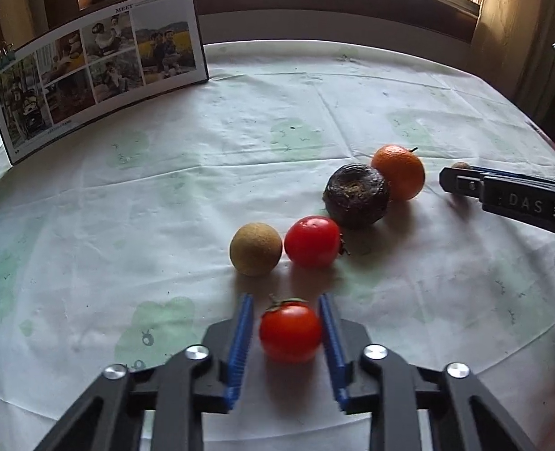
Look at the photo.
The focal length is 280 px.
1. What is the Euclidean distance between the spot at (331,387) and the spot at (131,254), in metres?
0.132
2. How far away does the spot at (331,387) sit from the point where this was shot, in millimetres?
106
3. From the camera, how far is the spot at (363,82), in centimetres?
31.8
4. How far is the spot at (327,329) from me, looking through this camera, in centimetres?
9.4
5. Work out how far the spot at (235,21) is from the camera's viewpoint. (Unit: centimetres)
53.8
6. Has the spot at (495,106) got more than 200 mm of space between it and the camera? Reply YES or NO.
YES
